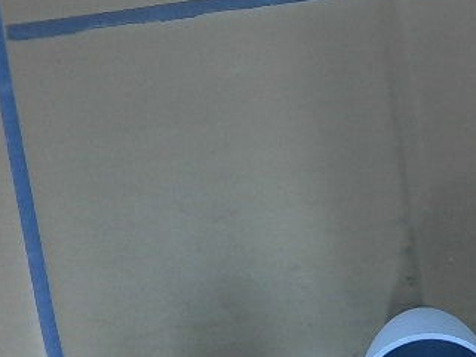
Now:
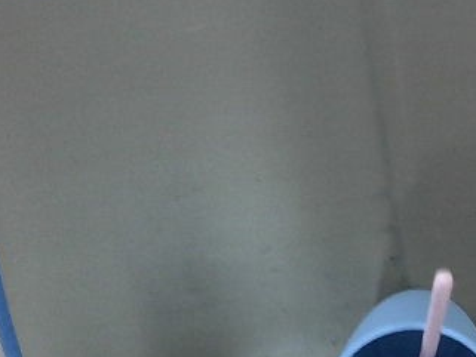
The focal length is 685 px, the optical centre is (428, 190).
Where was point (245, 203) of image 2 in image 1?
[277, 227]
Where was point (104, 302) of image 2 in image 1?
[144, 316]
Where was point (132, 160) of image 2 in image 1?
[176, 187]
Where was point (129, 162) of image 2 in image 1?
[173, 188]
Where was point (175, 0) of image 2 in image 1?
[221, 45]
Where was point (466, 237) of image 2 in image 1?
[475, 261]
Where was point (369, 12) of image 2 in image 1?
[393, 59]
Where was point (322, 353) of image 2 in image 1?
out of view
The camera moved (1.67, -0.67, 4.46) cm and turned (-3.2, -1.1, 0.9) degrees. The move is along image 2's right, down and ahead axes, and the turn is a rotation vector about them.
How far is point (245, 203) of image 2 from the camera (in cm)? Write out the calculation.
In image 1: (277, 227)
Lens distortion: small
Without the rotation = (277, 227) rotated by (3.2, 1.1, -0.9) degrees = (291, 191)
Shift in x = 291 − 245 = 46 px
Pixels from centre = 291 − 428 = -137 px
Depth = (focal length × move right − pixels from centre × move ahead) ÷ shift = (685 × 1.67 − (-137) × 4.46) ÷ 46 = (1143.95 − (-611.02)) ÷ 46 = 1754.97 ÷ 46 = 38.2 cm
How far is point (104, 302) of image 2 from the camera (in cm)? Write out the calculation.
In image 1: (144, 316)
Lens distortion: small
Without the rotation = (144, 316) rotated by (3.2, 1.1, -0.9) degrees = (163, 280)
Shift in x = 163 − 104 = 59 px
Pixels from centre = 163 − 428 = -265 px
Depth = (focal length × move right − pixels from centre × move ahead) ÷ shift = (685 × 1.67 − (-265) × 4.46) ÷ 59 = (1143.95 − (-1181.9)) ÷ 59 = 2325.85 ÷ 59 = 39.4 cm
